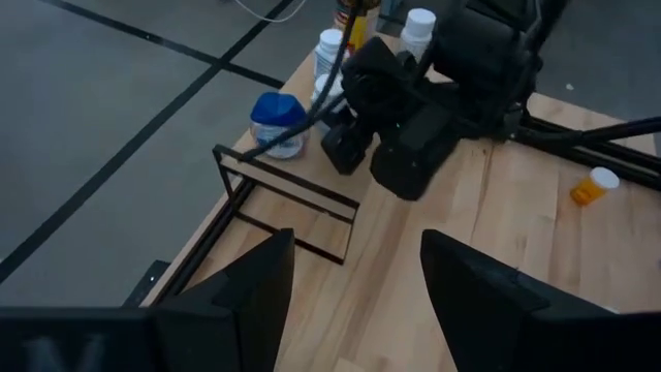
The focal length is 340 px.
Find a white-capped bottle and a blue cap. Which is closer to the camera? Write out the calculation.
White-capped bottle: at (420, 19), depth ≈ 52.1 cm
Blue cap: at (279, 112), depth ≈ 39.3 cm
Depths: 39.3 < 52.1
Closer to the camera: blue cap
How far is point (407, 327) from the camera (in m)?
0.495
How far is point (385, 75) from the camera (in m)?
0.342
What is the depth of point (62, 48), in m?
2.072
